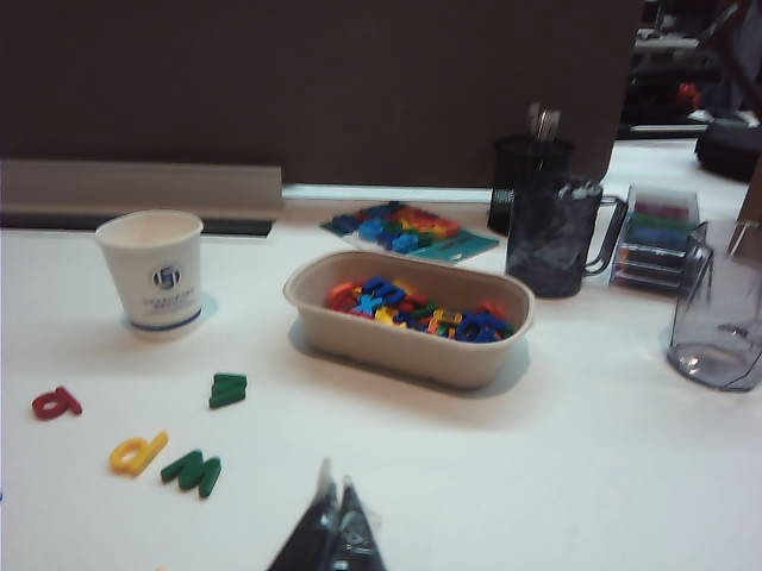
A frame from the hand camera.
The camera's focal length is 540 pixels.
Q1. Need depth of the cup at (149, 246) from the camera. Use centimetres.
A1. ~38.5 cm

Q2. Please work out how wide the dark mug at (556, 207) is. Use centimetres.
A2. ~10.4 cm

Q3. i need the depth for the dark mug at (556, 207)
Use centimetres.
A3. ~46.0 cm

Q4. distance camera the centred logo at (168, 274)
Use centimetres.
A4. ~40.4 cm

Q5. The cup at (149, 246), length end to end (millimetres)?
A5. ~96 mm

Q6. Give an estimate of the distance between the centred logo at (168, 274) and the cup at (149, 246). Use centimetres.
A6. ~2.7 cm

